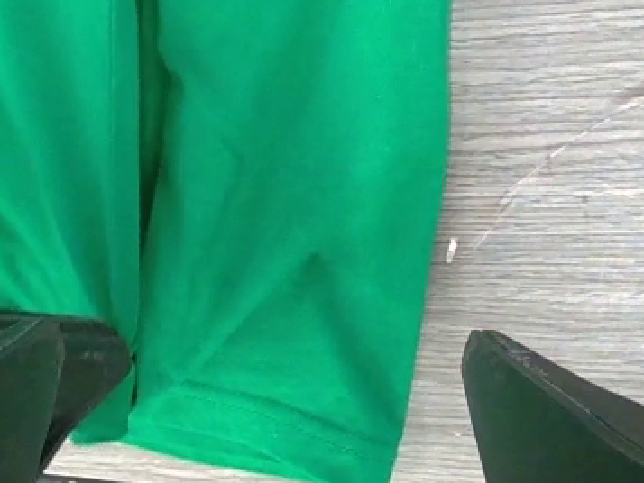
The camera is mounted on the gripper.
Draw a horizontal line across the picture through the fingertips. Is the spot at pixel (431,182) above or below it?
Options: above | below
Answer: above
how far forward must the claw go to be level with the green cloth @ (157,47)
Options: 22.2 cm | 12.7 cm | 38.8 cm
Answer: 12.7 cm
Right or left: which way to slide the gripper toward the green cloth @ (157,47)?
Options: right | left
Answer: left
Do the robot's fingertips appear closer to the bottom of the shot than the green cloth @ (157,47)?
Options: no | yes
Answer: yes
